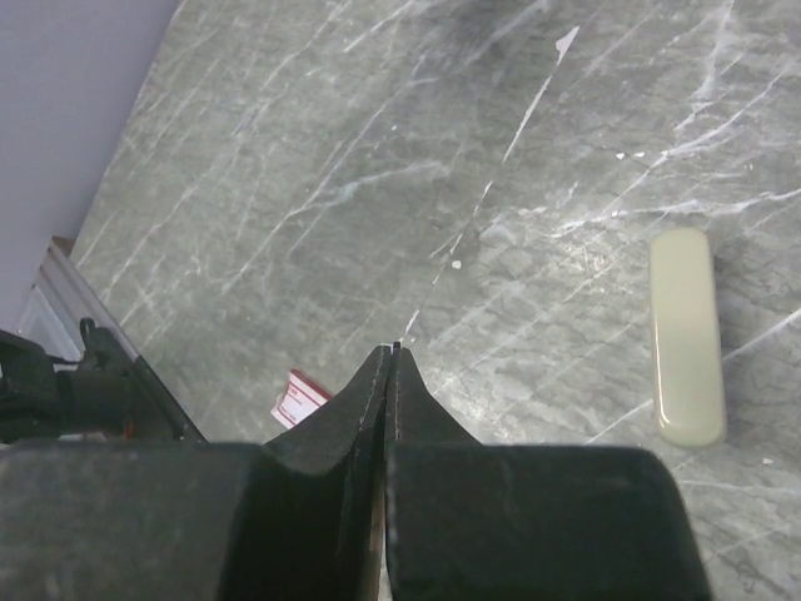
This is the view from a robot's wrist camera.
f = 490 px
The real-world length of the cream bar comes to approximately 102 mm.
